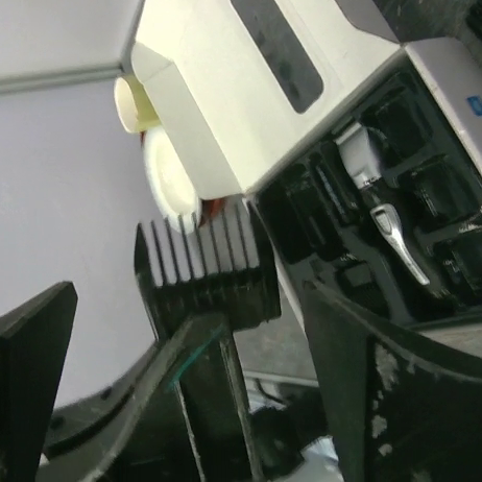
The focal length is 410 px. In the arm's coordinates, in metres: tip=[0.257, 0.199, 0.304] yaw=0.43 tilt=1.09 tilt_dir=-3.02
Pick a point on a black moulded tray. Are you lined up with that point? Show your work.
Black moulded tray: at (447, 263)
Going straight down, the gripper lands at: (189, 289)
Offset right in the image: about -0.027 m (as if seen from straight overhead; perspective puts the point's pixel right of the landing spot)
Offset up in the image: about -0.101 m (as if seen from straight overhead; perspective puts the point's pixel above the landing spot)
Image right, in the arm's axes = (cos(yaw), sin(yaw)) = (cos(0.43), sin(0.43)) = (0.909, 0.417)
Image up, in the arm's axes = (-sin(yaw), cos(yaw)) = (-0.417, 0.909)
Move = offset right * image right + offset up * image up = -0.027 * (0.909, 0.417) + (-0.101) * (-0.417, 0.909) = (0.018, -0.103) m
New position = tip + move = (0.257, 0.199) + (0.018, -0.103) = (0.275, 0.096) m
Distance to move = sqrt(0.018^2 + (-0.103)^2) = 0.105 m
Lined up (within 0.02 m)? 0.105 >= 0.02, so no
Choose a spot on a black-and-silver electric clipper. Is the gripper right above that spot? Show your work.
Black-and-silver electric clipper: at (379, 195)
Going straight down, the gripper lands at: (189, 289)
Offset right in the image: about -0.095 m (as if seen from straight overhead; perspective puts the point's pixel right of the landing spot)
Offset up in the image: about -0.071 m (as if seen from straight overhead; perspective puts the point's pixel above the landing spot)
Image right, in the arm's axes = (cos(yaw), sin(yaw)) = (cos(0.43), sin(0.43)) = (0.909, 0.417)
Image up, in the arm's axes = (-sin(yaw), cos(yaw)) = (-0.417, 0.909)
Move = offset right * image right + offset up * image up = -0.095 * (0.909, 0.417) + (-0.071) * (-0.417, 0.909) = (-0.057, -0.104) m
New position = tip + move = (0.257, 0.199) + (-0.057, -0.104) = (0.200, 0.095) m
Distance to move = sqrt((-0.057)^2 + (-0.104)^2) = 0.119 m
Lined up (within 0.02 m)? 0.119 >= 0.02, so no
